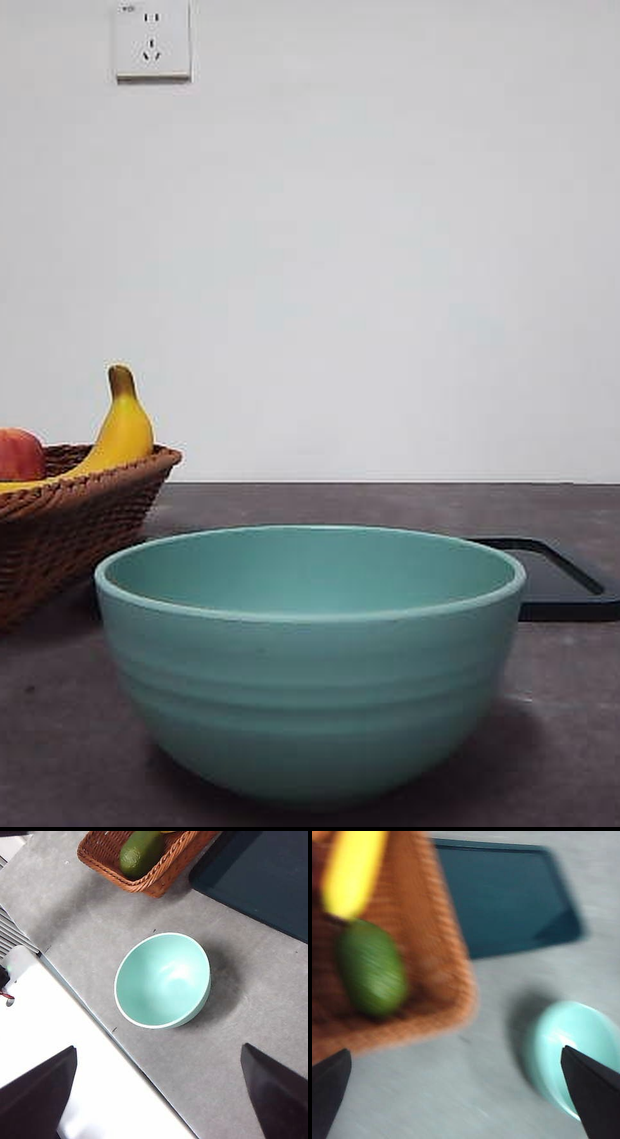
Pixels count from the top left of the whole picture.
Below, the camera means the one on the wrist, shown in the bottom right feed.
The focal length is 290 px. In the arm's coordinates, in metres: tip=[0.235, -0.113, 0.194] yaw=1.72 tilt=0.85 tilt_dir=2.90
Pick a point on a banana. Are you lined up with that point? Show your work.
Banana: pixel (351, 871)
Going straight down, the gripper lands at: (383, 1086)
Gap right in the image ≈ -0.057 m
Gap up in the image ≈ 0.183 m
Image right, in the arm's axes = (cos(yaw), sin(yaw)) = (cos(1.72), sin(1.72)) = (-0.149, 0.989)
Image up, in the arm's axes = (-sin(yaw), cos(yaw)) = (-0.989, -0.149)
Move = gap right · image right + gap up · image up = -0.057 · (-0.149, 0.989) + 0.183 · (-0.989, -0.149) = (-0.172, -0.084) m
Goal = tip + move = (0.235, -0.113) + (-0.172, -0.084) = (0.063, -0.197) m
Distance to move = √((-0.172)² + (-0.084)²) = 0.191 m
Lined up (within 0.02 m)? 0.191 ≥ 0.02, so no
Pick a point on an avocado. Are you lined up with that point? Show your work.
Avocado: pixel (371, 968)
Going straight down, the gripper lands at: (383, 1086)
Gap right in the image ≈ -0.029 m
Gap up in the image ≈ 0.087 m
Image right, in the arm's axes = (cos(yaw), sin(yaw)) = (cos(1.72), sin(1.72)) = (-0.149, 0.989)
Image up, in the arm's axes = (-sin(yaw), cos(yaw)) = (-0.989, -0.149)
Move = gap right · image right + gap up · image up = -0.029 · (-0.149, 0.989) + 0.087 · (-0.989, -0.149) = (-0.082, -0.042) m
Goal = tip + move = (0.235, -0.113) + (-0.082, -0.042) = (0.153, -0.155) m
Distance to move = √((-0.082)² + (-0.042)²) = 0.092 m
Lined up (within 0.02 m)? 0.092 ≥ 0.02, so no
